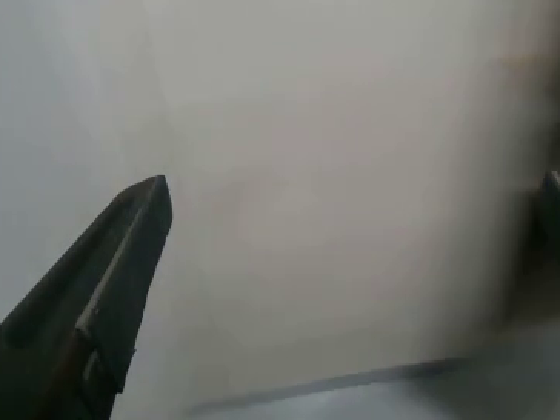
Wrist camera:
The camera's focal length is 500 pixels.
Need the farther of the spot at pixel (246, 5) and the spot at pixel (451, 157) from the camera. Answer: the spot at pixel (451, 157)
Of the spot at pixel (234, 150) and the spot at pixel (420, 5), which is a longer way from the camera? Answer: the spot at pixel (234, 150)
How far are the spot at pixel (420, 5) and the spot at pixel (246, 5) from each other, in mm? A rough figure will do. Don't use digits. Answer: one hundred thirty-five millimetres
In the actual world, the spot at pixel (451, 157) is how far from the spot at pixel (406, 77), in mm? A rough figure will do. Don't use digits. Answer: ninety-nine millimetres
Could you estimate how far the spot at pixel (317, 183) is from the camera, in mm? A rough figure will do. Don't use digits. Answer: four hundred eighty-two millimetres
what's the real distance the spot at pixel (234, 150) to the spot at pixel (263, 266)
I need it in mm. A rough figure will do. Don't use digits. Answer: one hundred forty-nine millimetres
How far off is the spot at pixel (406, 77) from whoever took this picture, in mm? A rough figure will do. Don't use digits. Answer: four hundred twenty-one millimetres
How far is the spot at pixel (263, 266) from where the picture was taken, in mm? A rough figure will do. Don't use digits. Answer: five hundred forty-five millimetres
